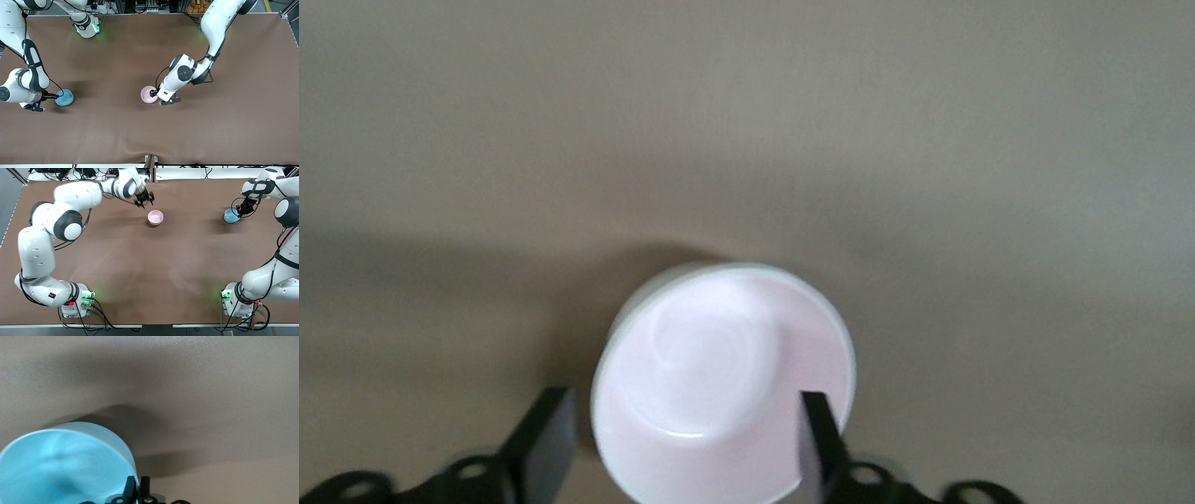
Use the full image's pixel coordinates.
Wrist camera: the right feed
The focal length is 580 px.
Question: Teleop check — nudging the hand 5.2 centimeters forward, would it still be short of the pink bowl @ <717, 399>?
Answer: Yes

